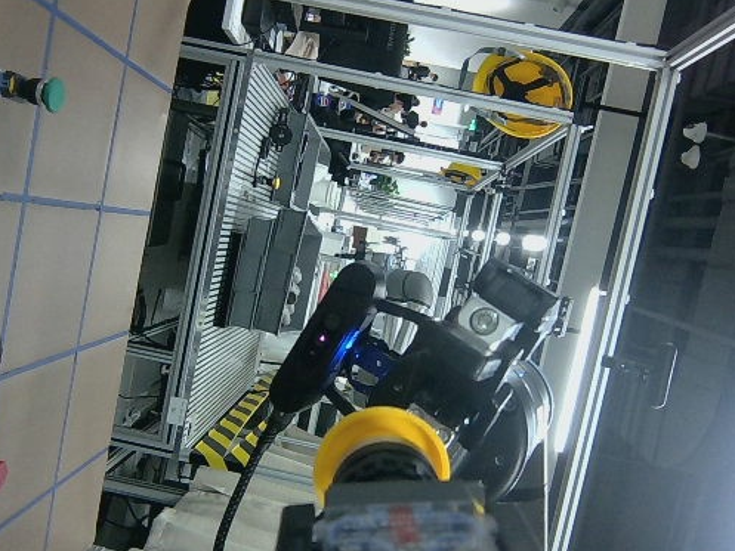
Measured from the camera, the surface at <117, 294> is 118 cm away.
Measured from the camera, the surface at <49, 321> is 99 cm away.
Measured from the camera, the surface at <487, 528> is 14 cm away.
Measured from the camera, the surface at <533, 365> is 38 cm away.
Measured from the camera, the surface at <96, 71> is 98 cm away.
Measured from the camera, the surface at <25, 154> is 85 cm away.
